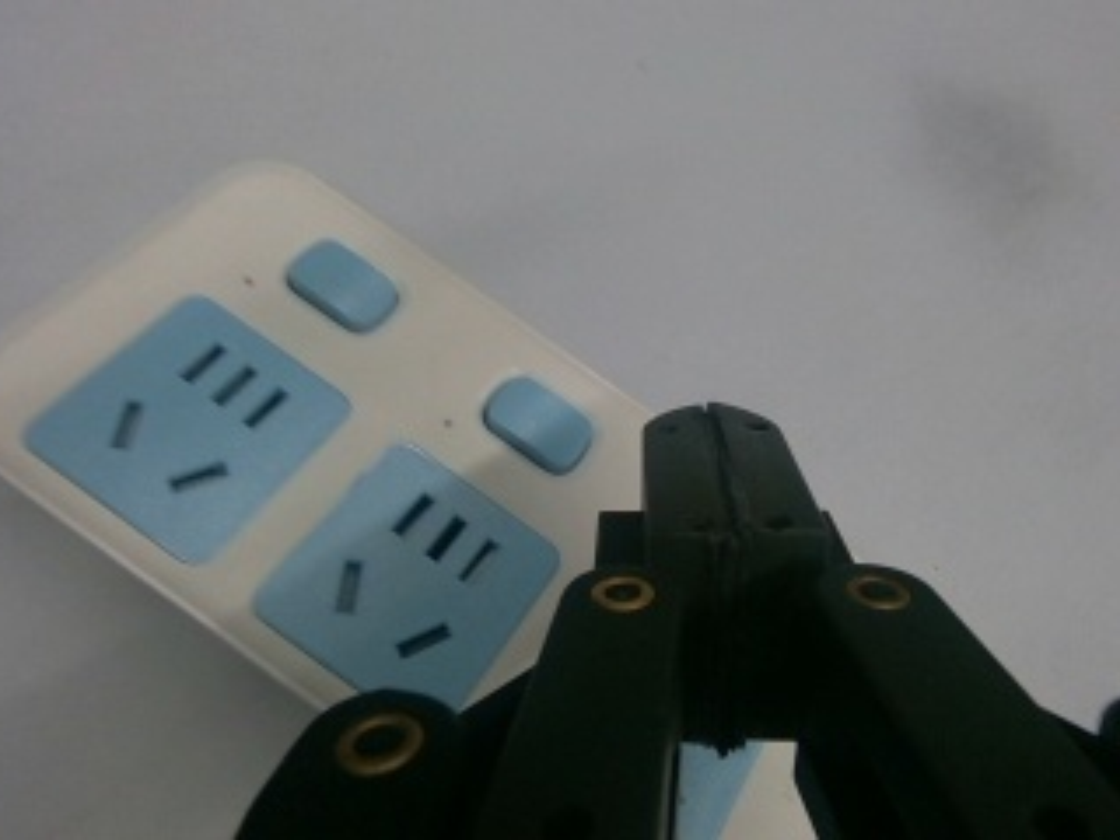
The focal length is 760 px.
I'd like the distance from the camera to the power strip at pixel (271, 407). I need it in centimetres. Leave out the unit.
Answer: 12.1
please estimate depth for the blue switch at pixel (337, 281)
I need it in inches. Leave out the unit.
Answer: 5.2
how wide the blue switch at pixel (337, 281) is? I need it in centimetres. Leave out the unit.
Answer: 1.2
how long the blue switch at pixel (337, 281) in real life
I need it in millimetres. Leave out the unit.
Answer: 18
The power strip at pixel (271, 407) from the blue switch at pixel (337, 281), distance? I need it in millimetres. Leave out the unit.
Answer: 25
